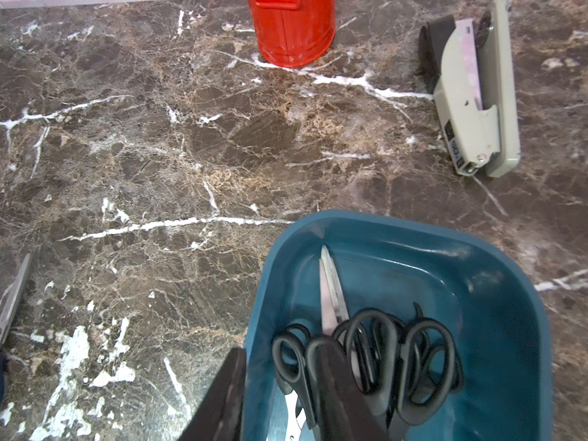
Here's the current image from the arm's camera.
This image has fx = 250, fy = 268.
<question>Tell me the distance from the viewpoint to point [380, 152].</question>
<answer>Roughly 25.1 cm.</answer>
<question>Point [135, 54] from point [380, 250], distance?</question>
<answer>Roughly 38.7 cm.</answer>
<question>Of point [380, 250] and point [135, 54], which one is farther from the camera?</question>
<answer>Point [135, 54].</answer>
